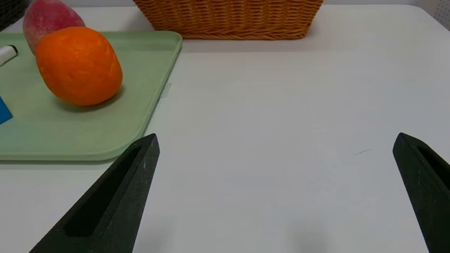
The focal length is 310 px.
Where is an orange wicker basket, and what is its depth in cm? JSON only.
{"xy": [247, 12], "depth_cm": 41.5}
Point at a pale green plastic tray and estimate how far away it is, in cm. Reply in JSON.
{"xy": [56, 131], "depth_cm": 29.0}
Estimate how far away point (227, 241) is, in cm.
20.3
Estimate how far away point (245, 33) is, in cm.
45.1
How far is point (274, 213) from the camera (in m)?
0.220
